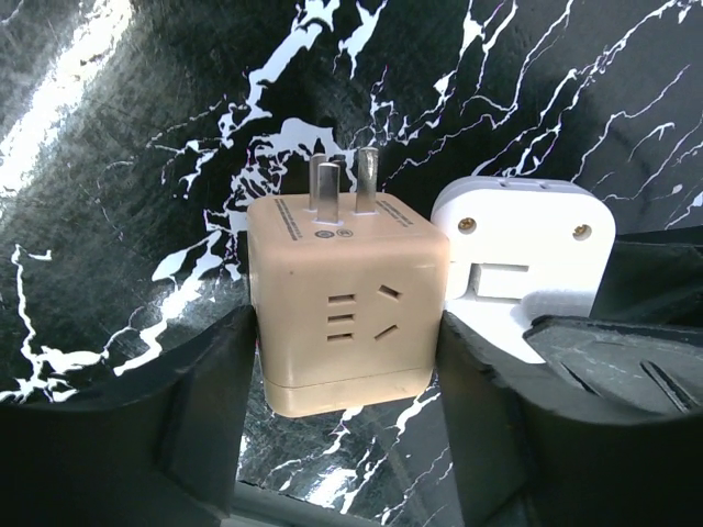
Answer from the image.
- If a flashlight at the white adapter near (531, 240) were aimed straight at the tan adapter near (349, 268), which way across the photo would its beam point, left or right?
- left
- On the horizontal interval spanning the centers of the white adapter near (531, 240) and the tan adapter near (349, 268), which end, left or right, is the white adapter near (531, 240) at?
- right
